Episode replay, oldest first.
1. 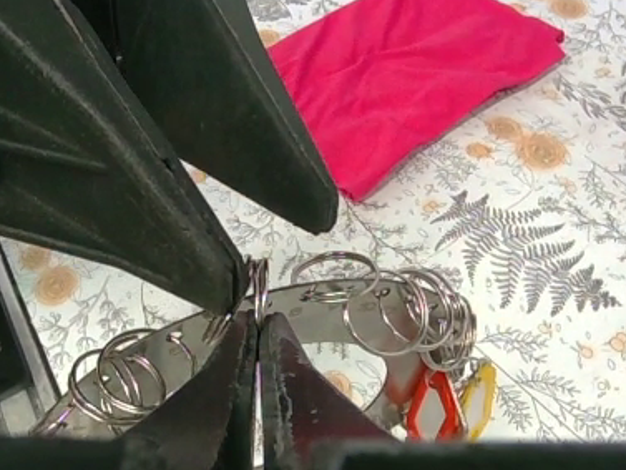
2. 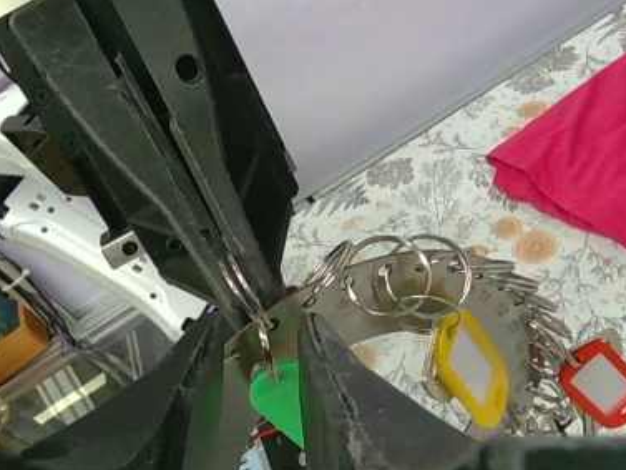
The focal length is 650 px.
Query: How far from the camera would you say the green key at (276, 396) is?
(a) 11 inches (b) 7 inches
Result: (b)
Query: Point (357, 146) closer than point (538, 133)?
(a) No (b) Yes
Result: (a)
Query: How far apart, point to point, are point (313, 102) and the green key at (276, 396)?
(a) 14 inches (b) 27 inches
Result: (b)
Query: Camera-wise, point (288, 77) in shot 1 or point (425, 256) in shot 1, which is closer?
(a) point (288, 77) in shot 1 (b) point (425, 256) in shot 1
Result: (b)
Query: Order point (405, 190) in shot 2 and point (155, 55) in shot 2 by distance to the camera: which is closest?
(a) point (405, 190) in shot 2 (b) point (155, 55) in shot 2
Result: (b)
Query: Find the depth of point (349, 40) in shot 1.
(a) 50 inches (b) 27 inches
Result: (b)
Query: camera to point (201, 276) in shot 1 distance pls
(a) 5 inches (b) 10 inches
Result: (a)
